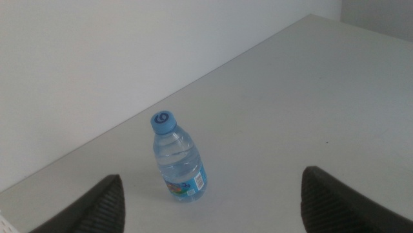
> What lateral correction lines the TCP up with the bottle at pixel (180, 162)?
left: 4.0 centimeters
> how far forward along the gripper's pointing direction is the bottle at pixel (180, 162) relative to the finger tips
26.5 centimeters
